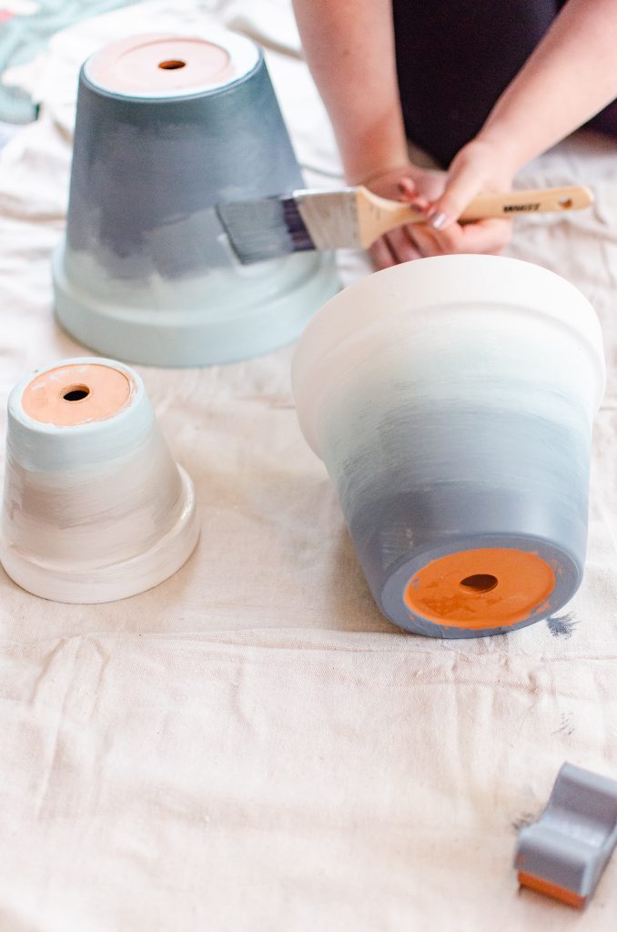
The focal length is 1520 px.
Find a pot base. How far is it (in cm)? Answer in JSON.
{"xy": [480, 587], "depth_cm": 88.8}
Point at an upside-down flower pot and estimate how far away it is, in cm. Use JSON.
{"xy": [457, 437], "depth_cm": 84.7}
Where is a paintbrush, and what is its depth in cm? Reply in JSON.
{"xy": [361, 217], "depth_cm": 106.5}
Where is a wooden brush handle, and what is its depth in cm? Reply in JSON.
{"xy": [477, 209], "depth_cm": 105.8}
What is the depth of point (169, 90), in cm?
103.4
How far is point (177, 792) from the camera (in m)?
0.865
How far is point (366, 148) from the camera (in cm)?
115.8
